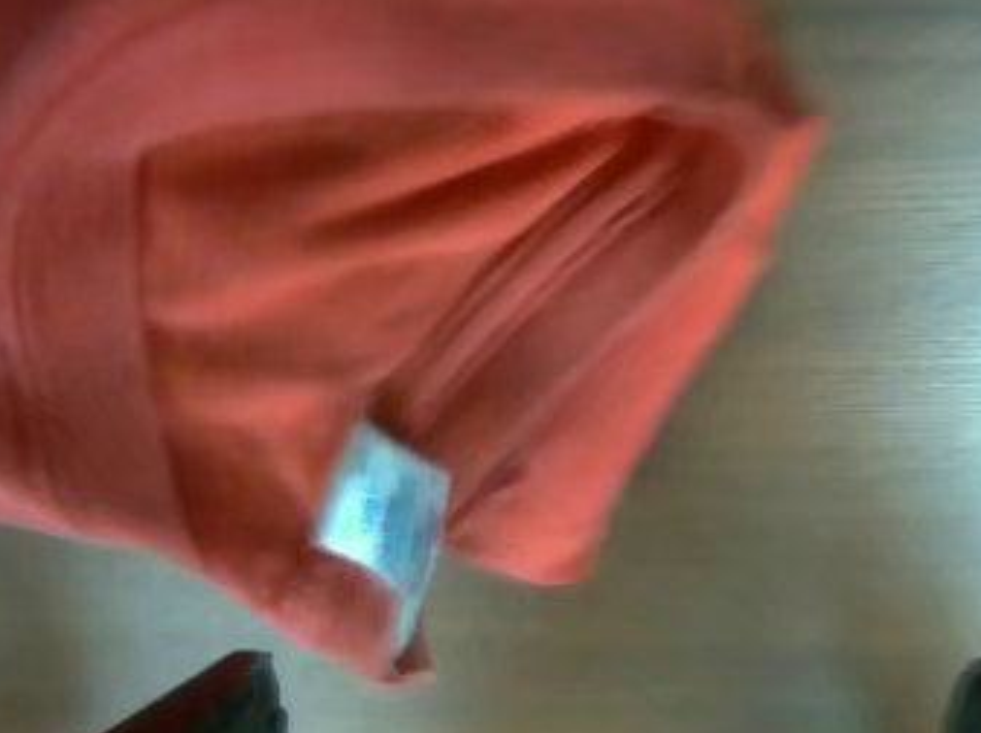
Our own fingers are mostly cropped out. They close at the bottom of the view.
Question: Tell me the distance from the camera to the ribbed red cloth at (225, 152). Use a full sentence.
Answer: Seen from the camera, the ribbed red cloth lies at a depth of 17.0 cm.

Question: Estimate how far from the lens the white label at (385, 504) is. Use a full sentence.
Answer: Along the camera's viewing axis, the white label at (385, 504) is 18.7 cm out.

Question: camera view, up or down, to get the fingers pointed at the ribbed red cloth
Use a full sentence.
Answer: The gripper, to aim squarely at the ribbed red cloth, must move in the image up.

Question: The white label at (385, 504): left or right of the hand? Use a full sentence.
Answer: The white label at (385, 504) is positioned to the gripper's left.

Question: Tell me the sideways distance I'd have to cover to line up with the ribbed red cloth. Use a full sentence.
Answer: The arm's lateral step to align the jaws with the ribbed red cloth is 7.1 cm to the left.

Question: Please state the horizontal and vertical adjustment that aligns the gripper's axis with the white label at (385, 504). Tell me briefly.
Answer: Move 4.6 cm to the left and 3.3 cm down.

